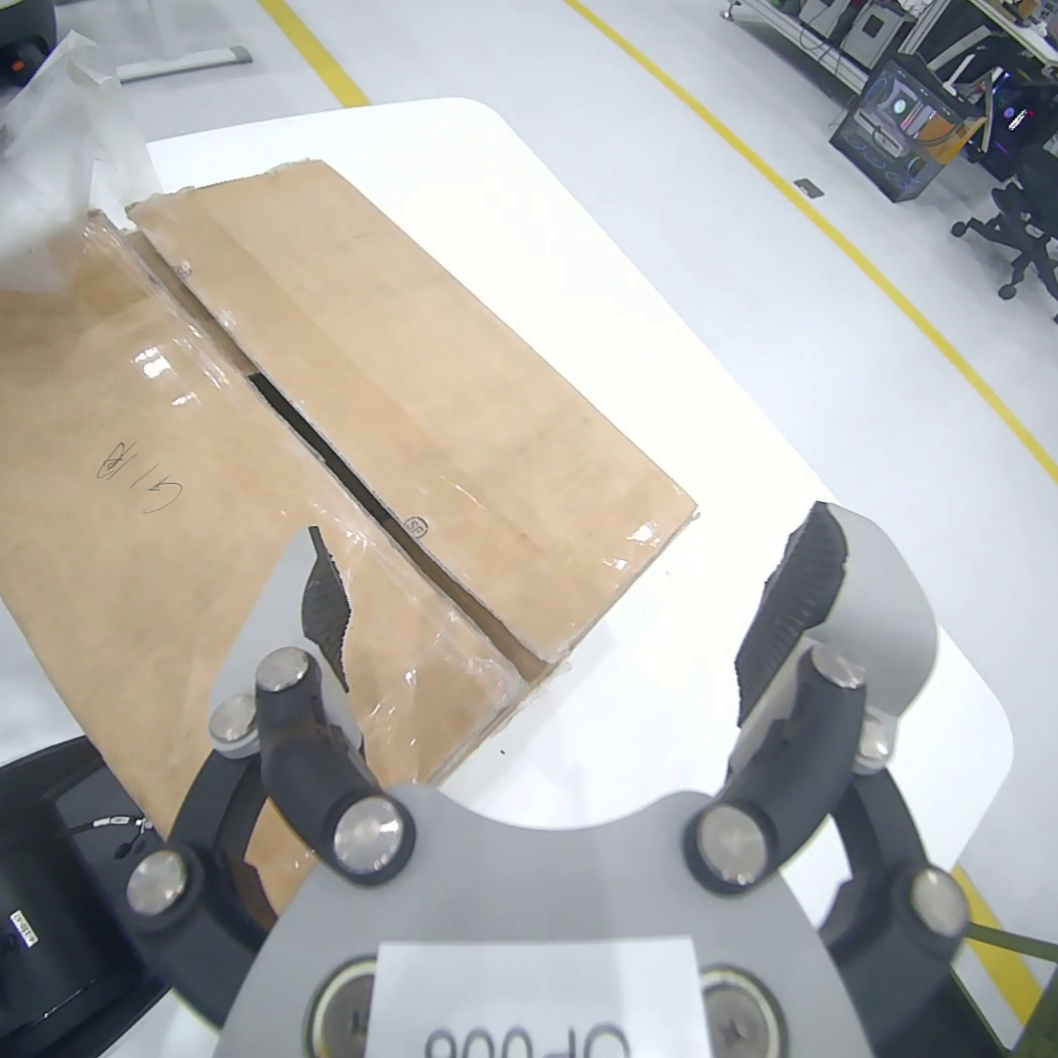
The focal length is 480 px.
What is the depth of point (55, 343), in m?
0.199
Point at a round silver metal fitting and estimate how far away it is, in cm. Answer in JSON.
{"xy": [158, 880], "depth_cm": 6.0}
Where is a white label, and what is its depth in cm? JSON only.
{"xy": [612, 997], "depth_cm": 4.6}
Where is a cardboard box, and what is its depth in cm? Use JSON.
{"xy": [126, 479], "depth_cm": 18.5}
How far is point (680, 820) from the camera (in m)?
0.060
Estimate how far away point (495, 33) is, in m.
1.919
